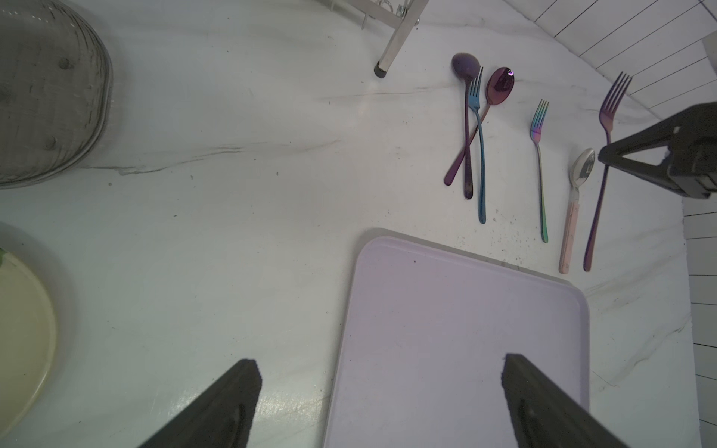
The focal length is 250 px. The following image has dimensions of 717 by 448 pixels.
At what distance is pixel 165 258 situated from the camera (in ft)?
0.692

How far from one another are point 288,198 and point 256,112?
0.087 meters

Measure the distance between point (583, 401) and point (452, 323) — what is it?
272 millimetres

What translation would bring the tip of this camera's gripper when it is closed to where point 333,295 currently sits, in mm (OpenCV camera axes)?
(-33, 19, 165)

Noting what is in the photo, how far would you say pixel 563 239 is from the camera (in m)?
0.411

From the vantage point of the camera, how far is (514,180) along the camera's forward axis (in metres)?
0.385

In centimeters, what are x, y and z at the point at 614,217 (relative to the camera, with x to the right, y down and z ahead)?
(47.2, -1.1, 47.5)

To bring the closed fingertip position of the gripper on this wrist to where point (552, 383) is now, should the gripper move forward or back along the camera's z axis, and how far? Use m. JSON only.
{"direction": "back", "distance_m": 0.024}

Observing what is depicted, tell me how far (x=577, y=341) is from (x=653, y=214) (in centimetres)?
36.9

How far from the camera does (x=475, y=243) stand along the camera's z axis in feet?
1.113

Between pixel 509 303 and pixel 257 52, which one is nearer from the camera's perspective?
pixel 257 52

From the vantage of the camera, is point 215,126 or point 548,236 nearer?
point 215,126

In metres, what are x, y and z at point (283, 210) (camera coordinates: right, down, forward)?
(-0.082, -0.013, 0.252)

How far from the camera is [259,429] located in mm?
221

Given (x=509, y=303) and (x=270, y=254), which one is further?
(x=509, y=303)

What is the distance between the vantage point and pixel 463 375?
305mm

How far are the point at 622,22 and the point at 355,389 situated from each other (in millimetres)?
678

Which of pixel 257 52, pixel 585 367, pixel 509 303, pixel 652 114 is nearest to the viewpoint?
pixel 257 52

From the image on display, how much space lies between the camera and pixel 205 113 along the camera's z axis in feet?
0.775

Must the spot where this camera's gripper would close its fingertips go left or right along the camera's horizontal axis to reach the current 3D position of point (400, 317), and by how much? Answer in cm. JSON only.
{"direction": "right", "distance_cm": 3.9}

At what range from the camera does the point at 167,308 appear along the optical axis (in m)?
0.207

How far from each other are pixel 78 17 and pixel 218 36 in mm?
97

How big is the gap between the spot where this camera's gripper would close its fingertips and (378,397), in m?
0.206

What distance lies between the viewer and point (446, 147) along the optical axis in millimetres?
342

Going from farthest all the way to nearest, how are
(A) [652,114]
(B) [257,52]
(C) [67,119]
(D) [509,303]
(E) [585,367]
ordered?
(A) [652,114] → (E) [585,367] → (D) [509,303] → (B) [257,52] → (C) [67,119]

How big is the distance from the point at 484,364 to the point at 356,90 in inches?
14.01

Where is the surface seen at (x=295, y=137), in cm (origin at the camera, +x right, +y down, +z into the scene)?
(-7.4, -8.6, 26.6)
